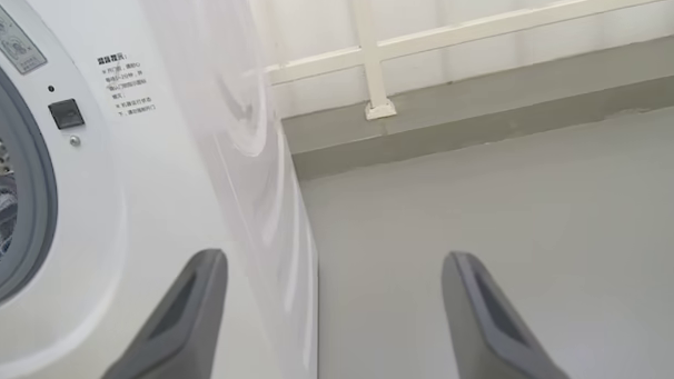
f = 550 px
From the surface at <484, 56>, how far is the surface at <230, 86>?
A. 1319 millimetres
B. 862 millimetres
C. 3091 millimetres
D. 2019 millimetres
B
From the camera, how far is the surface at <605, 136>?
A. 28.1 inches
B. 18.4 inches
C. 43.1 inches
C
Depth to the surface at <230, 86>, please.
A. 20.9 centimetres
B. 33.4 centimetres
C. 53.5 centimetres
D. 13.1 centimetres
C
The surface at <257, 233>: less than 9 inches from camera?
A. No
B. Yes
A
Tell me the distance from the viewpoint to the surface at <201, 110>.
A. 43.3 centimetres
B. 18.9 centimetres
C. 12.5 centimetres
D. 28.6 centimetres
A
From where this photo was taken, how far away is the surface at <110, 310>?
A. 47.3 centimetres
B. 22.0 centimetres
A
